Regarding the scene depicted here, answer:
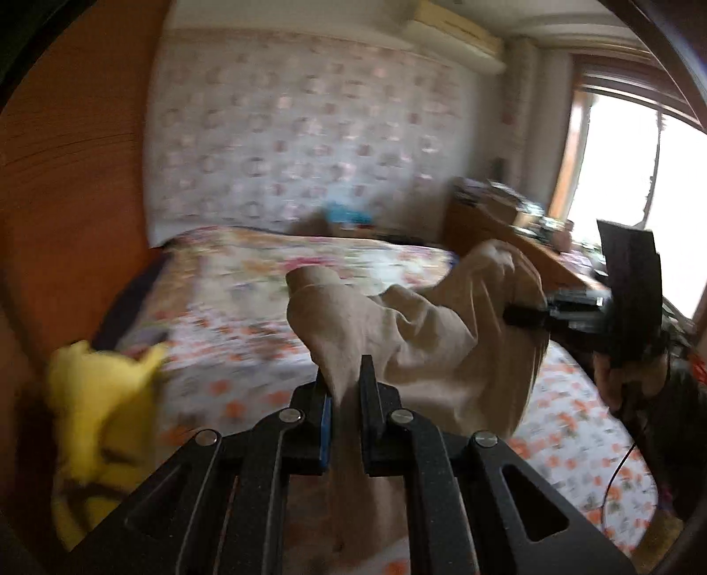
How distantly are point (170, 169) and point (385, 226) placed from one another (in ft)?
5.388

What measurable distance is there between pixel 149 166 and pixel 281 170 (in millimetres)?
948

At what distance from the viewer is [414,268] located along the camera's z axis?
122.3cm

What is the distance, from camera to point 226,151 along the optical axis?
146.1 centimetres

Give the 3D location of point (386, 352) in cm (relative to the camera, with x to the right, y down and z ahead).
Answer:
(2.0, 2.8, 13.5)

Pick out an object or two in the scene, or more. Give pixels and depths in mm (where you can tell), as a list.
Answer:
- beige garment (423, 335): 147 mm
- yellow plush toy (96, 406)
- bed (265, 310): 790 mm

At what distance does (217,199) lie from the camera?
5.312 ft

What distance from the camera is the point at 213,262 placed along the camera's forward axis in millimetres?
921

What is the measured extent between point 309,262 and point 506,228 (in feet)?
4.200

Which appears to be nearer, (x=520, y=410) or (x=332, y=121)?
(x=520, y=410)

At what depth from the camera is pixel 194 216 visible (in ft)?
5.352

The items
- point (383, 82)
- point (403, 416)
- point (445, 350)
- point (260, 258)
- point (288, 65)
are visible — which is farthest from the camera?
point (383, 82)

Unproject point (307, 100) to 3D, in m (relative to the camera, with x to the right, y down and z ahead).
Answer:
(-0.250, -1.265, 1.409)

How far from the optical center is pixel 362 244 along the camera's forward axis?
52.77 inches

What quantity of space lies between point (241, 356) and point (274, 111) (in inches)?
61.54

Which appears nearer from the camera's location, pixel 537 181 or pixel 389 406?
pixel 389 406

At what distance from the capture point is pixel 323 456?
2.55 inches

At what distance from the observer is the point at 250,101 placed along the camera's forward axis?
1.311 m
